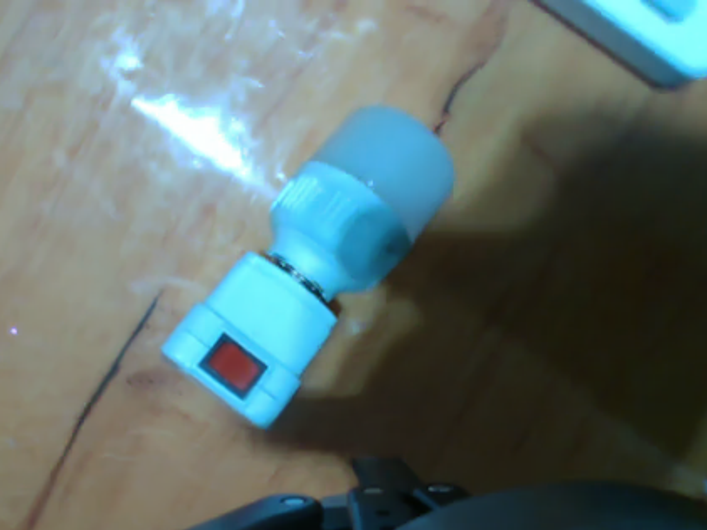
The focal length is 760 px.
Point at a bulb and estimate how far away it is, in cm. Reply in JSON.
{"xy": [356, 207], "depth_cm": 25.0}
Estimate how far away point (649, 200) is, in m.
0.299
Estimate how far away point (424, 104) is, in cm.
29.6
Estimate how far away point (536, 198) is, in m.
0.301
